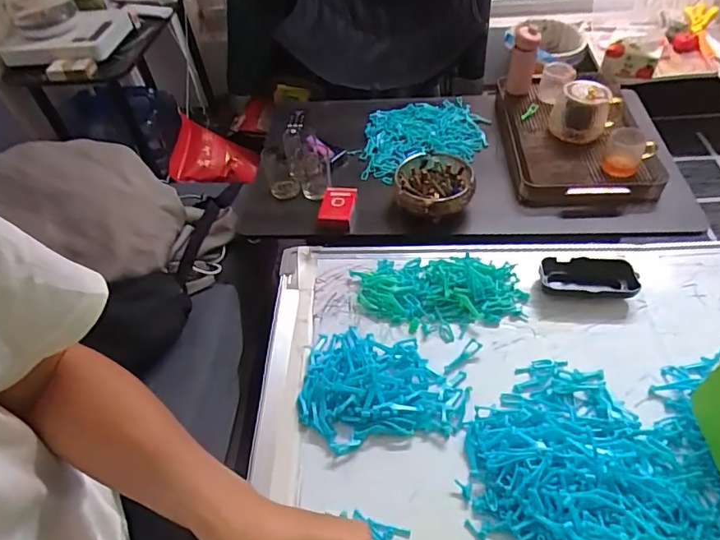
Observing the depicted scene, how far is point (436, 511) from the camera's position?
44.5 cm

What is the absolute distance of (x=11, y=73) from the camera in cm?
121.2

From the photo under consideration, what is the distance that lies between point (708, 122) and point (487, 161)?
109.1 cm

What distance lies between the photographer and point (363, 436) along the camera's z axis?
0.484m

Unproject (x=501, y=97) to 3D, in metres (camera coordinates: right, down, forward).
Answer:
(0.309, -0.376, 1.083)

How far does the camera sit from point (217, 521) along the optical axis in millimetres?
317

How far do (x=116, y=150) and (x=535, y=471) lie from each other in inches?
37.12

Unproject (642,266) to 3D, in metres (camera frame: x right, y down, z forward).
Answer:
(0.351, -0.004, 0.618)

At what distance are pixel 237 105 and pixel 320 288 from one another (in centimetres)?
148.1

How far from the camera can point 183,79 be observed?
73.36 inches

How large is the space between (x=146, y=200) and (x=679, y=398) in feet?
2.803

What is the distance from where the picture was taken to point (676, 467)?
0.455m

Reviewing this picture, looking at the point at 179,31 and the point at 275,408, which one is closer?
the point at 275,408

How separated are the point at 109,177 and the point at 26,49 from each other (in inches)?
23.39

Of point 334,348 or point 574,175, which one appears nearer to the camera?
point 334,348

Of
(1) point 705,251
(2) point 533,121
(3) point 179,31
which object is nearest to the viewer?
(1) point 705,251

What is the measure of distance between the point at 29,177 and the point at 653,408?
1025 mm

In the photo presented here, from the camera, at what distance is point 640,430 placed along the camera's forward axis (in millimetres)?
474

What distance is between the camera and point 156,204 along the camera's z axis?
0.905 m

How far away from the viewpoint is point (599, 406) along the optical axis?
494 millimetres

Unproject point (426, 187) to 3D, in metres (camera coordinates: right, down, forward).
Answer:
(0.117, -0.145, 0.879)

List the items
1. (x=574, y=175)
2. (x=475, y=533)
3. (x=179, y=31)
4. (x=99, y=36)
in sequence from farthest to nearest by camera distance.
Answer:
(x=179, y=31)
(x=99, y=36)
(x=574, y=175)
(x=475, y=533)

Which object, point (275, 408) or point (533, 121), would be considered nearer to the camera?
point (275, 408)
